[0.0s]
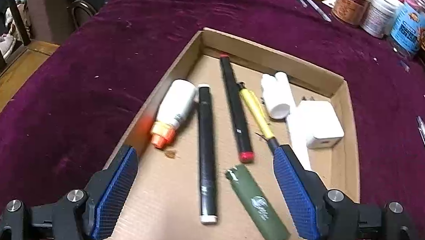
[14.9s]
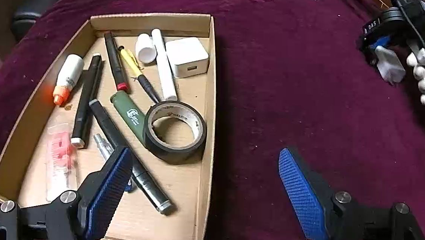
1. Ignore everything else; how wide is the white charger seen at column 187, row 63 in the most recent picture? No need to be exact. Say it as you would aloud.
Five centimetres
